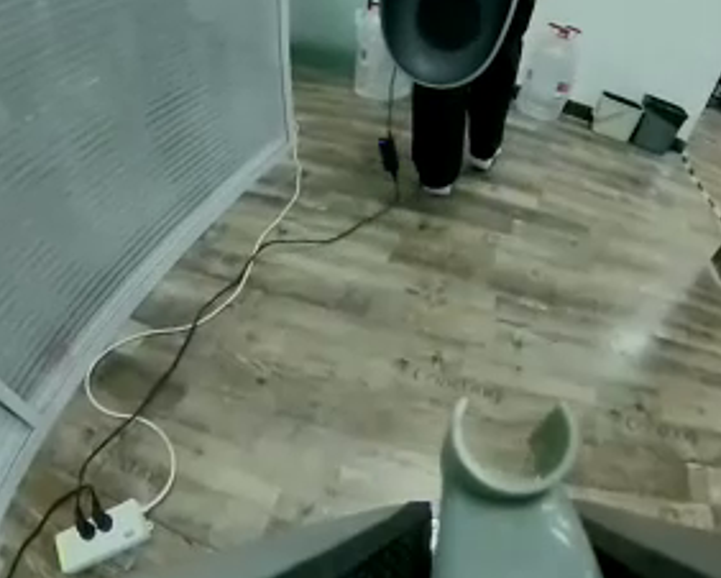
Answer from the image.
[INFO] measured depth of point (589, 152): 183 cm
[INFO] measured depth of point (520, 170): 163 cm
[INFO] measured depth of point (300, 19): 228 cm
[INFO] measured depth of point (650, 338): 95 cm
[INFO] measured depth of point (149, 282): 115 cm
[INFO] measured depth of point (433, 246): 125 cm
